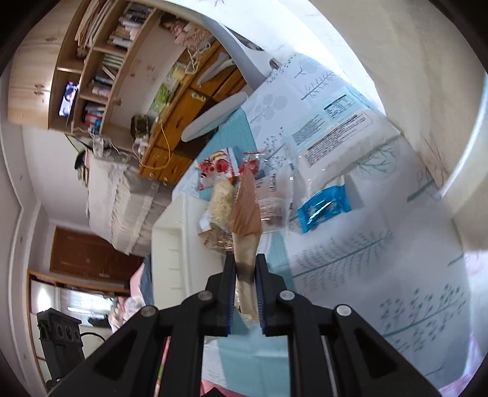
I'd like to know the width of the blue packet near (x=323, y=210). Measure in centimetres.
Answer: Just about 3.7 centimetres.
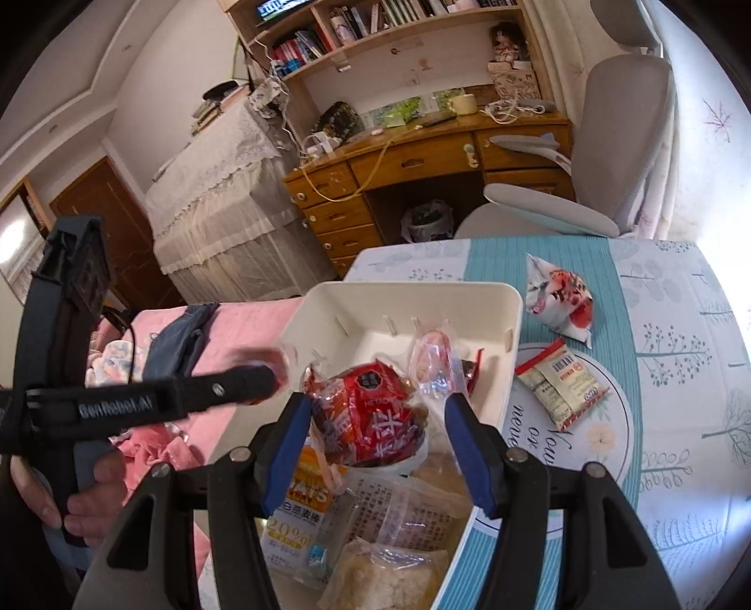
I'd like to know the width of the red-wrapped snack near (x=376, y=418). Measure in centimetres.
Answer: Just about 4.8 centimetres.
